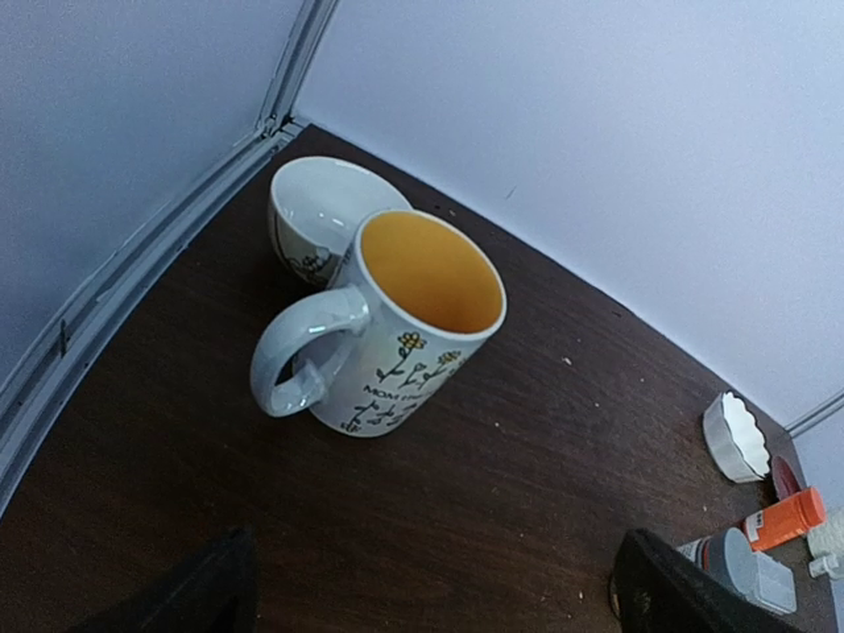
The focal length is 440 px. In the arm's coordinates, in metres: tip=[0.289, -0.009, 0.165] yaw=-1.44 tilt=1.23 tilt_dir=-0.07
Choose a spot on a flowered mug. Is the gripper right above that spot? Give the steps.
Flowered mug: at (414, 297)
Spot straight below the gripper: (292, 608)
Gap right in the picture ~ 0.027 m
Gap up in the picture ~ 0.176 m
Picture right, in the arm's axes = (cos(yaw), sin(yaw)) = (cos(-1.44), sin(-1.44)) = (0.130, -0.991)
Picture up, in the arm's axes = (-sin(yaw), cos(yaw)) = (0.991, 0.130)
Move = gap right * picture right + gap up * picture up = 0.027 * (0.130, -0.991) + 0.176 * (0.991, 0.130) = (0.178, -0.004) m
Target = tip + move = (0.289, -0.009) + (0.178, -0.004) = (0.467, -0.013) m
Distance to move = sqrt(0.178**2 + (-0.004)**2) = 0.178 m
Lined up (within 0.02 m)? 0.178 >= 0.02, so no
